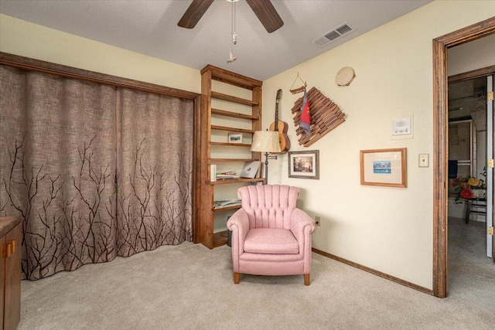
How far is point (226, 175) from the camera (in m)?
3.25
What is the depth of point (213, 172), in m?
2.93
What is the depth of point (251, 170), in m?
3.46
